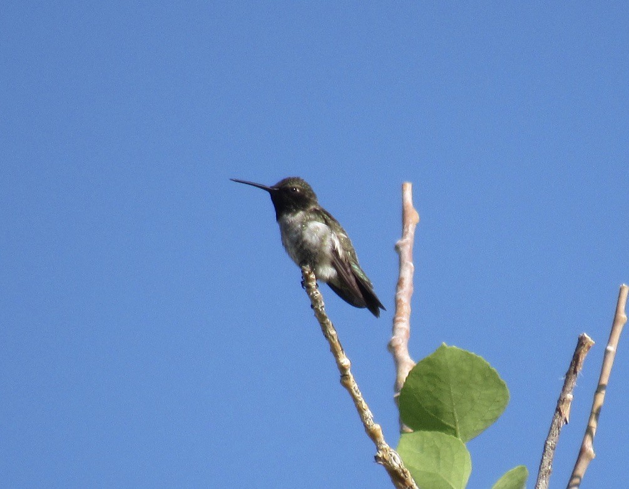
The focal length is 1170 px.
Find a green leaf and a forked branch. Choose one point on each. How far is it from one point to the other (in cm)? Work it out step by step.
Green leaf: at (452, 394), depth ≈ 48.6 cm
Forked branch: at (354, 390), depth ≈ 48.4 cm
Offset in the image plane ≈ 4.1 cm
Depth offset = 48.6 - 48.4 = 0.2 cm
Distance = sqrt(offset in the image plane^2 + depth offset^2) = sqrt(4.1^2 + 0.2^2) = 4.1 cm
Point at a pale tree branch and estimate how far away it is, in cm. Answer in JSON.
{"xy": [403, 295], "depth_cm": 55.6}
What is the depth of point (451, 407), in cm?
48.8
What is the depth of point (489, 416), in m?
0.49
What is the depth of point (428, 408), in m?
0.49
